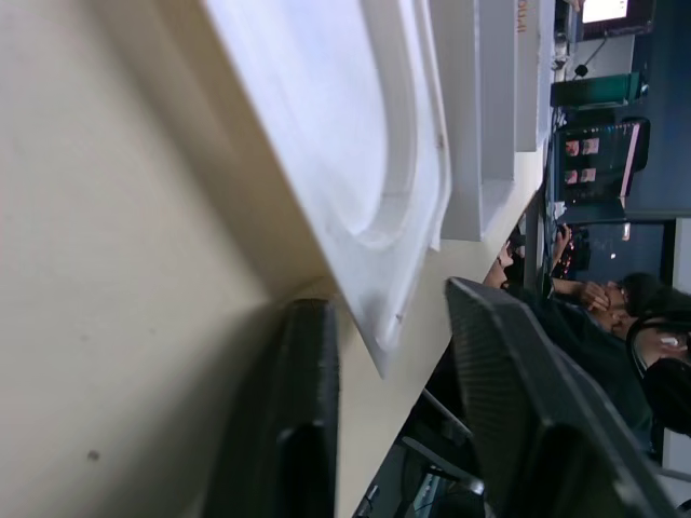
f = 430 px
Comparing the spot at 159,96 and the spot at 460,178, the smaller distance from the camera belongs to the spot at 159,96.
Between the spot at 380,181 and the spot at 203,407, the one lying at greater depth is the spot at 380,181.
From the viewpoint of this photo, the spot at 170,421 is 7.2 centimetres away.
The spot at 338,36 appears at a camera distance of 10.3 centimetres.
